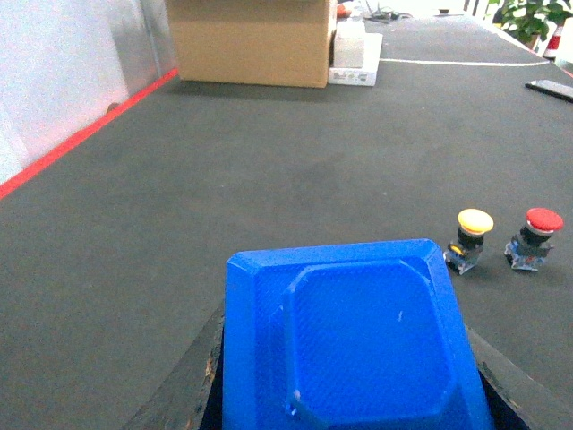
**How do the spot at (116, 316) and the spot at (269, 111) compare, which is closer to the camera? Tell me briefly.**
I'd say the spot at (116, 316).

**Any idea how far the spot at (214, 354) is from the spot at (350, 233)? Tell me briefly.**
Just about 48.0 cm.

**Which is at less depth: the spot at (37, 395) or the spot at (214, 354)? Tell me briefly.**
The spot at (214, 354) is in front.

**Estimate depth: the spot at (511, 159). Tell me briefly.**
72.8 cm or so.

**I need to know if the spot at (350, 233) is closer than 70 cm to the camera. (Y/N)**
Y.

